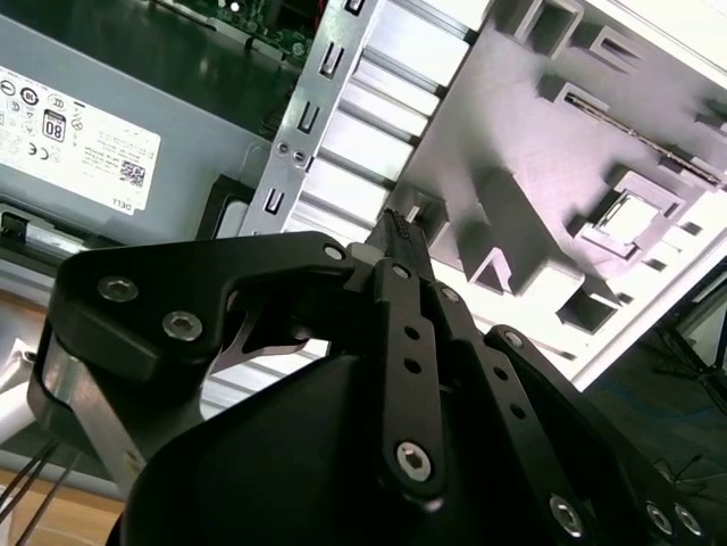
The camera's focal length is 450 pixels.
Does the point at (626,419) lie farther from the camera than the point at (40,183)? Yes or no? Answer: yes
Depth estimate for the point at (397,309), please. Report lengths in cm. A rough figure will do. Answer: 10 centimeters
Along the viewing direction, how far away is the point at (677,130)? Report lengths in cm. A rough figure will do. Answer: 33 centimeters
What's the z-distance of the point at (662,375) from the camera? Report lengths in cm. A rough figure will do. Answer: 160 centimeters
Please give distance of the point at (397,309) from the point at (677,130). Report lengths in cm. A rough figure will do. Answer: 33 centimeters
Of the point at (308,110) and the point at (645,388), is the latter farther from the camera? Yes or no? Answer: yes
